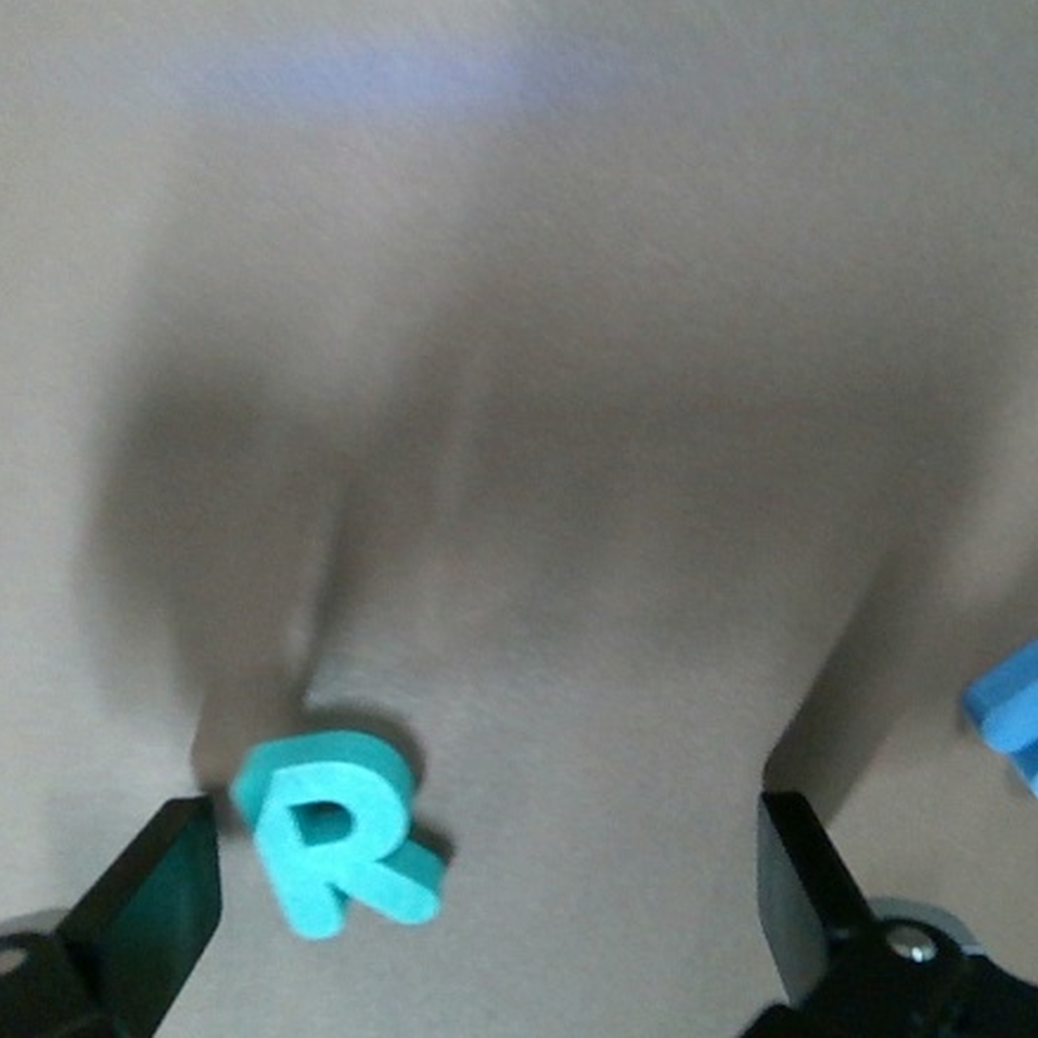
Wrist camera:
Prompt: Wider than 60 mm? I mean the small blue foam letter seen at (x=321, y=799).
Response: No

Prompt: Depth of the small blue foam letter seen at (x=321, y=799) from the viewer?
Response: The camera is 5.6 in from the small blue foam letter seen at (x=321, y=799).

